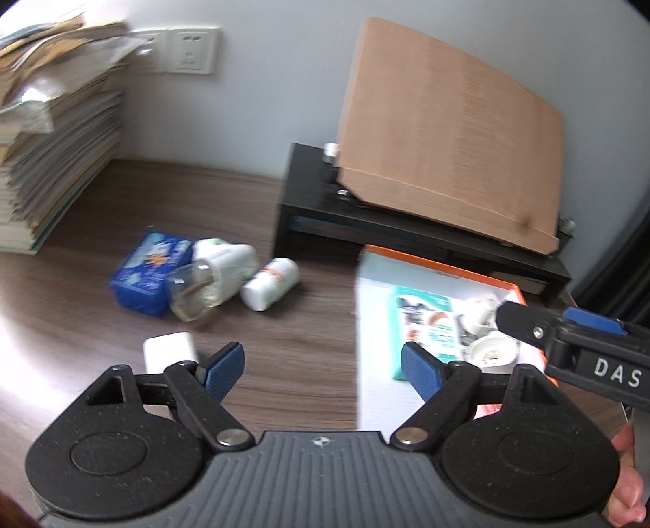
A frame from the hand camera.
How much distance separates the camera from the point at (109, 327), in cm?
roughly 23 cm
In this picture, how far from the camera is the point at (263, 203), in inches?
roughly 17 in
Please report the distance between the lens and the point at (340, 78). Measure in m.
roughly 0.39 m
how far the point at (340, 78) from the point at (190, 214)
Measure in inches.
roughly 12 in
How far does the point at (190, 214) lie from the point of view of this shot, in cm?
roughly 38 cm
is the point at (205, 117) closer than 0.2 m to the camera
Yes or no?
no
